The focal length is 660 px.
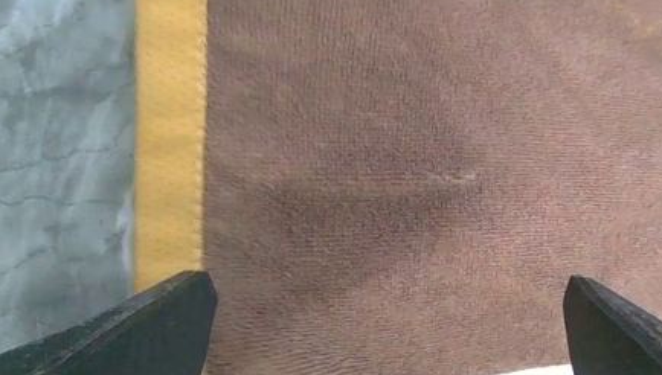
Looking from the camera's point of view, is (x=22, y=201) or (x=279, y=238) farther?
(x=279, y=238)

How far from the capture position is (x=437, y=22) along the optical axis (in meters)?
0.186

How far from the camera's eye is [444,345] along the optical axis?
0.200 m

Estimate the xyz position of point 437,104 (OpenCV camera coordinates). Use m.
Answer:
(0.031, -0.024, 0.190)

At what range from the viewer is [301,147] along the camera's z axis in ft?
0.571

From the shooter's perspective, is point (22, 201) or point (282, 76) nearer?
point (22, 201)

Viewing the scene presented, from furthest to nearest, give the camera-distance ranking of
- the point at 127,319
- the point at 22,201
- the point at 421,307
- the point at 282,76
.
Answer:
the point at 421,307, the point at 282,76, the point at 22,201, the point at 127,319

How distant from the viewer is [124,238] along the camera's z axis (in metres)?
0.159

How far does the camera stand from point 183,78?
0.525ft

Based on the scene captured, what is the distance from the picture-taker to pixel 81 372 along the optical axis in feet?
0.316

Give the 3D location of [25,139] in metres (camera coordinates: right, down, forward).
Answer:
(-0.064, -0.010, 0.148)

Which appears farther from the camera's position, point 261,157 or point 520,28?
point 520,28

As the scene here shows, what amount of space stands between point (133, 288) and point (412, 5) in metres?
0.104

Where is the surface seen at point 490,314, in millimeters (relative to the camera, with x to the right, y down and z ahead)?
(51, 41, 206)

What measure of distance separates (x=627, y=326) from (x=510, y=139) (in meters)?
0.106

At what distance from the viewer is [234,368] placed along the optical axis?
0.173 meters

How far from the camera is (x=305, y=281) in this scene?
0.586ft

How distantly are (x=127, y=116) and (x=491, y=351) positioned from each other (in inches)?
5.15

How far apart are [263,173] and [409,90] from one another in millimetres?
48

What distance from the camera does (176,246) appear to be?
163mm

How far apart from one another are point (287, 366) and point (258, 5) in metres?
0.094

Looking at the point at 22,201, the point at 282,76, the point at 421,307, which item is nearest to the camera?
the point at 22,201
